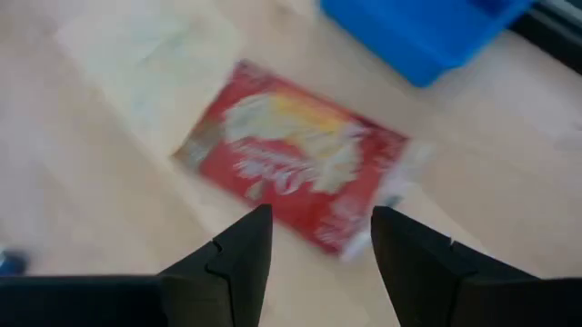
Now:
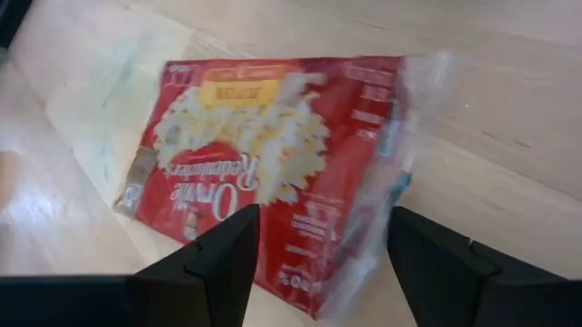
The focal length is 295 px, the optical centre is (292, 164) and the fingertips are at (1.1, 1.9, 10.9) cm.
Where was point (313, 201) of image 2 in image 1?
[345, 196]
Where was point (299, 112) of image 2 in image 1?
[347, 145]
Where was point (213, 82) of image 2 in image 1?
[286, 100]
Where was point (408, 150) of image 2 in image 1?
[401, 181]
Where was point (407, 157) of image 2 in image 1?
[396, 186]
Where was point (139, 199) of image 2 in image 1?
[203, 159]
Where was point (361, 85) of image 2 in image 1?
[385, 144]
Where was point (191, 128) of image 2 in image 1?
[261, 123]
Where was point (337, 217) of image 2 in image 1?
[359, 208]
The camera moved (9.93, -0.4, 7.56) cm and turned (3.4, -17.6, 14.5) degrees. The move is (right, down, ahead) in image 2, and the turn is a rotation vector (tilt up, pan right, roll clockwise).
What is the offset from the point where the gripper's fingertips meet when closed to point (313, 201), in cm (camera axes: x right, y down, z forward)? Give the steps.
Match in image 1: (345, 196)
Lens distortion: small
With the camera's turn undone = (345, 196) rotated by (-3.4, 17.6, -14.5) degrees = (457, 190)
Shift in x = 457 - 313 = 144 px
Pixels from centre = 457 - 292 = 165 px
Depth = (focal length · move right - pixels from centre · move ahead) / shift = (295 · 9.93 - 165 · 7.56) / 144 = (2929.35 - 1247.4) / 144 = 1681.95 / 144 = 11.7 cm
Right of the camera = (x - centre x) · depth / focal length = (313 - 292) · 11.7 / 295 = 0.8 cm
Down from the camera = (y - centre y) · depth / focal length = (201 - 164) · 11.7 / 295 = 1.5 cm
Offset = (right, down, depth) - fingertips = (0.8, 1.5, 11.7) - (1.1, 1.9, 10.9) = (-0.3, -0.4, 0.8) cm
Would the fingertips close on that exact spot? maybe
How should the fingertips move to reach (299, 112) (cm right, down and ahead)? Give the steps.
Match in image 1: (347, 145)
Lens distortion: small
With the camera's turn undone = (347, 145) rotated by (-3.4, 17.6, -14.5) degrees = (443, 134)
Shift in x = 443 - 299 = 144 px
Pixels from centre = 443 - 292 = 151 px
Depth = (focal length · move right - pixels from centre · move ahead) / shift = (295 · 9.93 - 151 · 7.56) / 144 = (2929.35 - 1141.56) / 144 = 1787.79 / 144 = 12.4 cm
Right of the camera = (x - centre x) · depth / focal length = (299 - 292) · 12.4 / 295 = 0.3 cm
Down from the camera = (y - centre y) · depth / focal length = (112 - 164) · 12.4 / 295 = -2.2 cm
Offset = (right, down, depth) - fingertips = (0.3, -2.2, 12.4) - (1.1, 1.9, 10.9) = (-0.8, -4.1, 1.5) cm
Would the fingertips close on that exact spot? no
